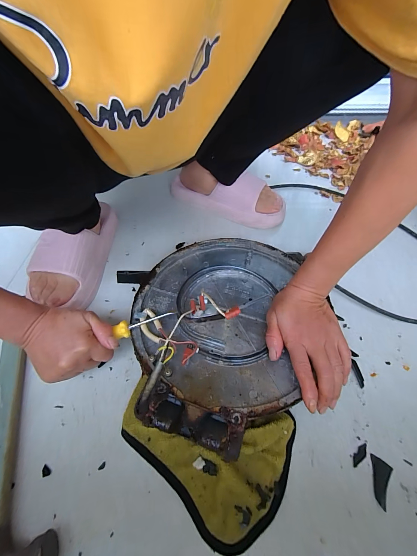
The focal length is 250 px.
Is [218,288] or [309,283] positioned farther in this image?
[218,288]

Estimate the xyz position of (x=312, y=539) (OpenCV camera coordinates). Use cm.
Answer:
(10.4, 26.0, 24.8)

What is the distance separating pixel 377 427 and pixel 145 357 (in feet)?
0.97

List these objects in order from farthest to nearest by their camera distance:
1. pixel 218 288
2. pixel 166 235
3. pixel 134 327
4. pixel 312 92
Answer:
1. pixel 166 235
2. pixel 218 288
3. pixel 134 327
4. pixel 312 92

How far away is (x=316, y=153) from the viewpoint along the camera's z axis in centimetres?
69.5

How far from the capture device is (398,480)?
0.27m

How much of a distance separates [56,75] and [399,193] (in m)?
0.28

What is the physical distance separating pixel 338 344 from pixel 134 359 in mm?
276

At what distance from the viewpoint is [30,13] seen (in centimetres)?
10.3

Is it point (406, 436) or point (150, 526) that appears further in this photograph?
point (406, 436)

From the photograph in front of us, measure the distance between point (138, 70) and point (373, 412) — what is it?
41.2 cm

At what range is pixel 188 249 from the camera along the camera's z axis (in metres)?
0.43

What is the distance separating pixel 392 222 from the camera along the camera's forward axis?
10.32 inches

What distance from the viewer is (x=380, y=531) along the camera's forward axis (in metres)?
0.25

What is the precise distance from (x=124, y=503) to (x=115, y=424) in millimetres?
78

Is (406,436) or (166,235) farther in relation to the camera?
(166,235)

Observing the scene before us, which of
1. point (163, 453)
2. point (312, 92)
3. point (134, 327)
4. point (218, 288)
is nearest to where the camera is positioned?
point (312, 92)

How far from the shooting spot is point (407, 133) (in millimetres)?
214

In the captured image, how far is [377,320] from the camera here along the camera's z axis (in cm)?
39.4

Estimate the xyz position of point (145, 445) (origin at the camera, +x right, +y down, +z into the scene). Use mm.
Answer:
(-74, 198, 294)

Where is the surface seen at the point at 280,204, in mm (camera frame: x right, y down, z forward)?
(153, -156, 528)

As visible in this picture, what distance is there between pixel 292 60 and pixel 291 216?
0.43m

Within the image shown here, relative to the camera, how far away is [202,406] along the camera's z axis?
27.9cm
